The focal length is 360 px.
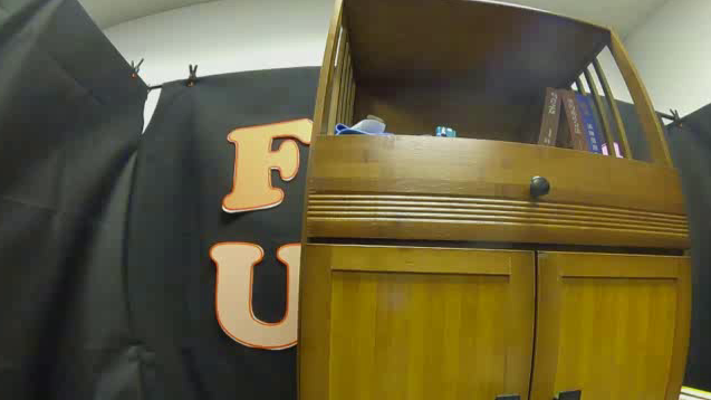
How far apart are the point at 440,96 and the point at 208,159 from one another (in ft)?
2.412

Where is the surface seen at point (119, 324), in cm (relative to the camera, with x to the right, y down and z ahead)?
(-67.6, 35.8, 79.2)

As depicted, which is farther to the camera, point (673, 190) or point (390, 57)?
point (390, 57)

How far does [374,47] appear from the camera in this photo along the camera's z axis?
2.678 ft

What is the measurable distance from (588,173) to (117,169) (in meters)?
1.186

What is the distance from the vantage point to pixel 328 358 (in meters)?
0.368

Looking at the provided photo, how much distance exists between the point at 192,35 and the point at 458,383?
1.755m

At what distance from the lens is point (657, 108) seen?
1.173 metres

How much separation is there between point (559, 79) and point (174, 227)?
3.972 feet

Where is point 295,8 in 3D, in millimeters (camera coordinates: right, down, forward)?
(-279, -1008, 1402)

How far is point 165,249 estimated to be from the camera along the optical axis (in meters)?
0.973

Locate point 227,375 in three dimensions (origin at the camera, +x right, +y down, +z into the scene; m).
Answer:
(-0.392, 0.568, 0.884)

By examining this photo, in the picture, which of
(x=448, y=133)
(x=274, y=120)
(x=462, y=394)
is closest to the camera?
(x=462, y=394)

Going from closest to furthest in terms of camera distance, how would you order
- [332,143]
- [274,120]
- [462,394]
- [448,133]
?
[462,394], [332,143], [448,133], [274,120]

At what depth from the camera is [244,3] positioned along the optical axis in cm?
145.0

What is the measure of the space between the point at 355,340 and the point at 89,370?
805mm

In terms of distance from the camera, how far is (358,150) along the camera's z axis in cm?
46.1

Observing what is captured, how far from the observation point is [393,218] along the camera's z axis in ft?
1.366

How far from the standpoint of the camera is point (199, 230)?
1.007 m

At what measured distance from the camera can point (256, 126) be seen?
3.650 ft

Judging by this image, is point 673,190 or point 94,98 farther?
point 94,98

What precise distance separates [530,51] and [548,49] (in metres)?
0.046
